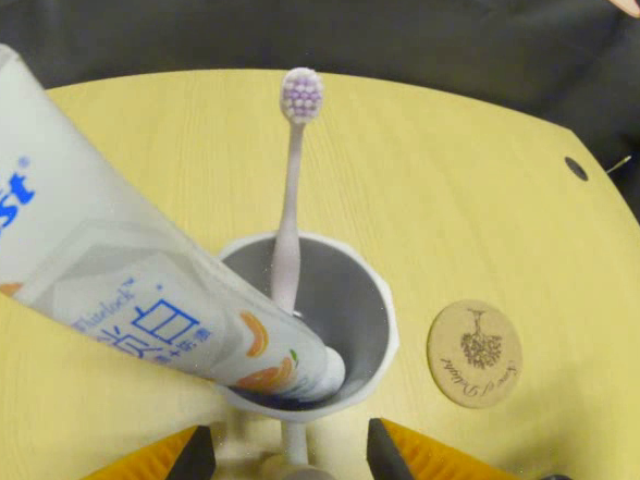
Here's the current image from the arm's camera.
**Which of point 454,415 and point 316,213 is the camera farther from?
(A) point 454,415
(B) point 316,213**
(B) point 316,213

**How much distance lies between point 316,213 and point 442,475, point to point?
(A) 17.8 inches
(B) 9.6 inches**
(B) 9.6 inches

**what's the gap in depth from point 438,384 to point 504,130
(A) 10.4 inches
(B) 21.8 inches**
(A) 10.4 inches

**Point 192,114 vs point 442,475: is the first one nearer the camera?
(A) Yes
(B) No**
(B) No

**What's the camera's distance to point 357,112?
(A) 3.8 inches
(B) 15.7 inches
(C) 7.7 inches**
(B) 15.7 inches

